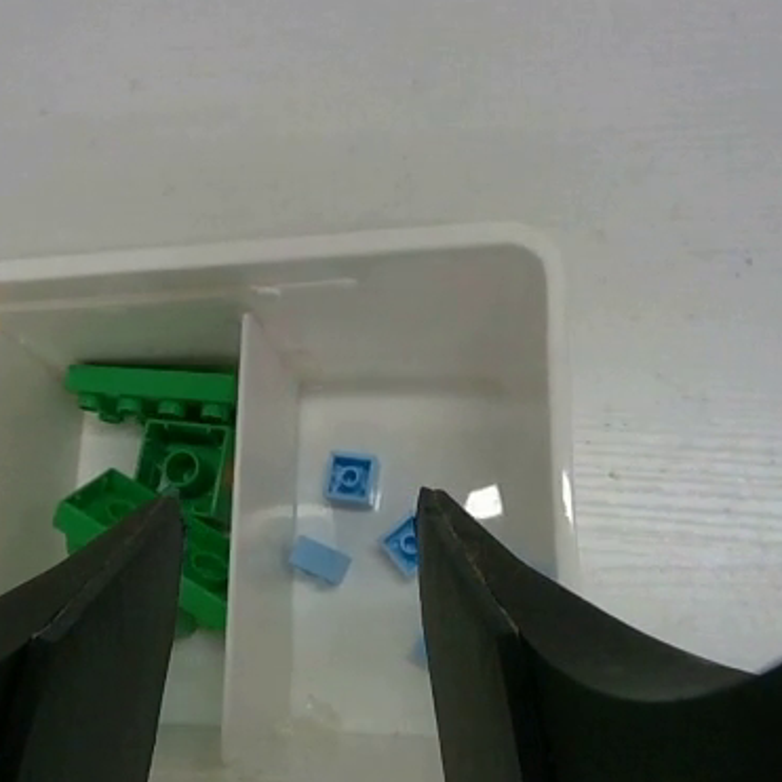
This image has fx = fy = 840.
### Looking at the gripper, is the green lego at pixel (119, 393) off to its left or its right?
a) right
b) left
b

### Distance from the jaw tips to the light blue lego at pixel (315, 557) along the approach axis?
a) 5 centimeters
b) 10 centimeters
c) 18 centimeters
a

### teleop check: sideways distance from claw to the light blue brick at pixel (399, 544)?
a) 3 centimeters right
b) 3 centimeters left
a

### What's the along-axis gap between the gripper tips and the light blue brick at pixel (399, 544)?
a) 9 centimeters
b) 6 centimeters
c) 4 centimeters
b

### How far ahead of the fingertips, along the approach axis, is the green lego at pixel (119, 393)?
a) 5 centimeters
b) 3 centimeters
c) 7 centimeters
d) 11 centimeters
d

